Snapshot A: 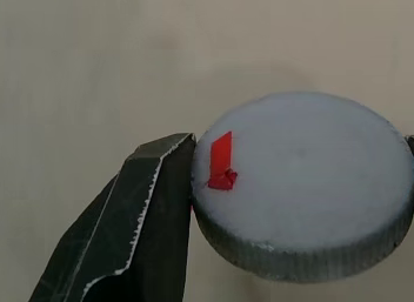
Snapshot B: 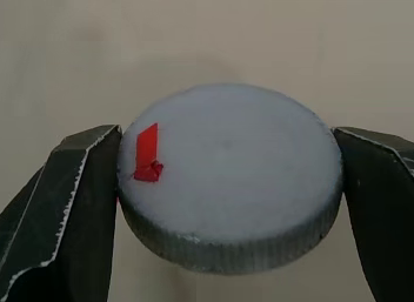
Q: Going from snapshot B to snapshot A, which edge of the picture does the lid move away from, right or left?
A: left
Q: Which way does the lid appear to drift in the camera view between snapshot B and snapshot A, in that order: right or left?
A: right
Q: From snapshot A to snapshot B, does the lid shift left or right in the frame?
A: left
